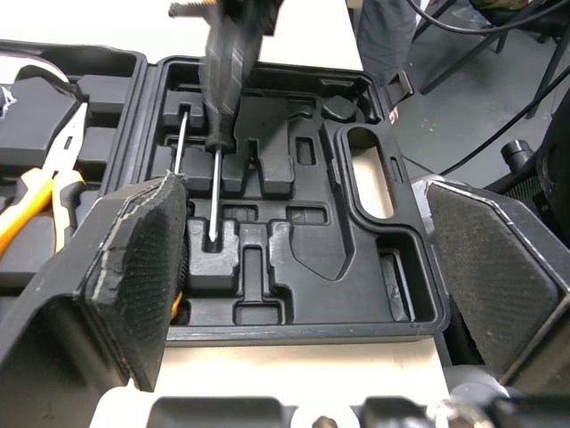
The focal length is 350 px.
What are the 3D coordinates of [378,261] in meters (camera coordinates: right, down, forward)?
(0.057, 0.030, 0.216)

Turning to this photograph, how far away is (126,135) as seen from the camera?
0.766 ft

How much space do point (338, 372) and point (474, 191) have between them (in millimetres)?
157

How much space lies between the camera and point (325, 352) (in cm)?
21.0

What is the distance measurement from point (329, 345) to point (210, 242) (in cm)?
9.5

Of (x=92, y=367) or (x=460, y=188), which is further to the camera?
(x=460, y=188)

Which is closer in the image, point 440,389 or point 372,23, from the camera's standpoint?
point 440,389

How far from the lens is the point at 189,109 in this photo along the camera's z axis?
26.7 cm

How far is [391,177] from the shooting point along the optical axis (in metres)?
0.248

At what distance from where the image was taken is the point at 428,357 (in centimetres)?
21.4

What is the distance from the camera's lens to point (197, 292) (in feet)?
0.652

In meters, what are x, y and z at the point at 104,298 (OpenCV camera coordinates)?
(-0.029, 0.014, 0.055)

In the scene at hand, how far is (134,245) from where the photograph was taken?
64 millimetres

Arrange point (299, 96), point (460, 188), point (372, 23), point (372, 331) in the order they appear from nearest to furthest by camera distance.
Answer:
point (460, 188), point (372, 331), point (299, 96), point (372, 23)

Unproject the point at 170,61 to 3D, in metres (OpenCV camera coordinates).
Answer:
(-0.092, -0.119, 0.276)

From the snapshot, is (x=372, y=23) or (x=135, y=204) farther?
(x=372, y=23)

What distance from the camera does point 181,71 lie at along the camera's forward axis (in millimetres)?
278

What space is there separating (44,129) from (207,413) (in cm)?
25.4

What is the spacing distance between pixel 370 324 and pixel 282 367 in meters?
0.057

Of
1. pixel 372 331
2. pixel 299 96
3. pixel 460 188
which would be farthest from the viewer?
pixel 299 96

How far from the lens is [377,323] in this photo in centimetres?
19.3

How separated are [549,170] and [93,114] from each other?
390mm

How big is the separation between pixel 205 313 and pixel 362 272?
0.095 m
